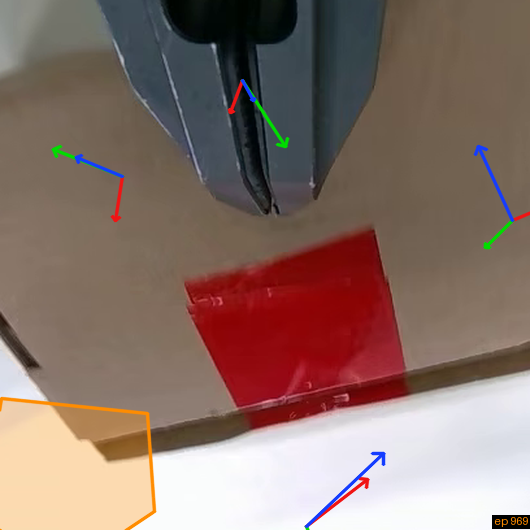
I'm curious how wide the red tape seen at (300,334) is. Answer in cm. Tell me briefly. 4.6 cm wide.
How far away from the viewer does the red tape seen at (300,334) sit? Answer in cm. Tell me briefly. Looks like 12.2 cm.
